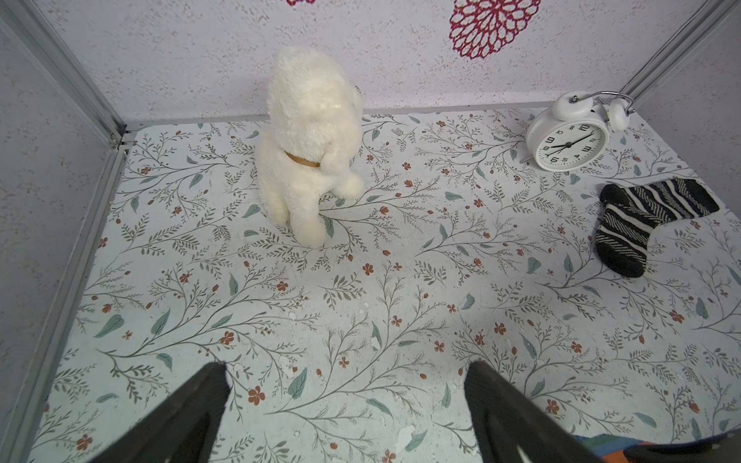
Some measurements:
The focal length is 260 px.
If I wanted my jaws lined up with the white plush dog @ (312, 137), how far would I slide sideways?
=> Left by 0.041 metres
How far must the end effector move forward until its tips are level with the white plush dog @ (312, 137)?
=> 0.216 metres
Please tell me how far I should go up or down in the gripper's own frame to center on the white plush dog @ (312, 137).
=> Up by 0.047 metres
